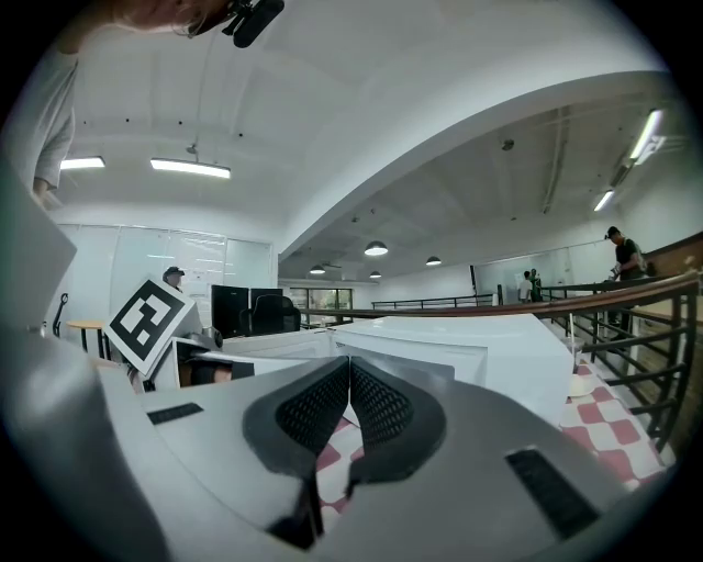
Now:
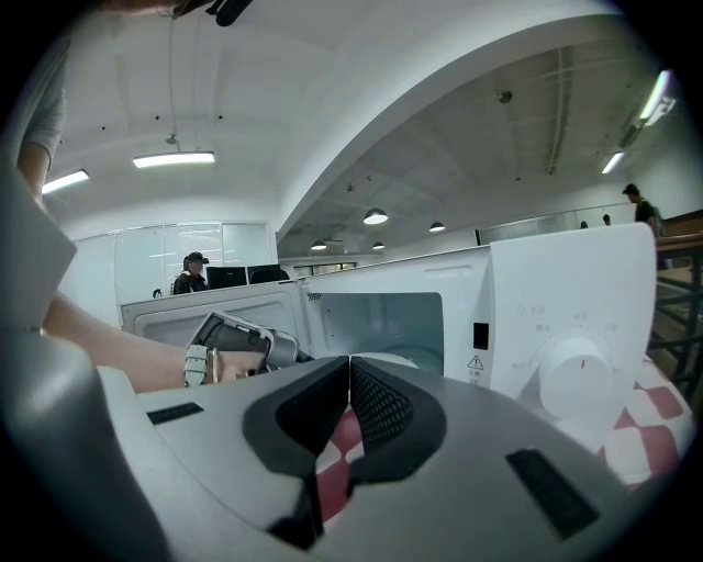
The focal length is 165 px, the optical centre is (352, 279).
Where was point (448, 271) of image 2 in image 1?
[461, 355]
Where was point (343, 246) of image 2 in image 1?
[341, 272]
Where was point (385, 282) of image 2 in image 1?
[415, 353]
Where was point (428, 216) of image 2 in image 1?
[426, 250]
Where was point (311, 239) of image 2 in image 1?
[310, 263]
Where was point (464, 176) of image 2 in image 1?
[462, 214]
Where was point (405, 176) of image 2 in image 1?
[407, 211]
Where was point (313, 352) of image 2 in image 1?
hidden
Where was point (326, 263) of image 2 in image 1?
[322, 288]
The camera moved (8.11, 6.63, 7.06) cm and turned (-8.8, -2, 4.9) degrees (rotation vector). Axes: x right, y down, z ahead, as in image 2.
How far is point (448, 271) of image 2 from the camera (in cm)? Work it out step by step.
Same point in image 1: (461, 355)
Lens distortion: too large to triangulate
Depth ≈ 12.4 cm
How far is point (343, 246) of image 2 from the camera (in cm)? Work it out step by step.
Same point in image 1: (341, 272)
Lens distortion: small
Without the rotation = (341, 272) rotated by (8.8, 2, -4.9) degrees = (345, 247)
Disparity in x = 345 − 343 = 2 px, too small to triangulate
Depth ≈ 635.6 cm
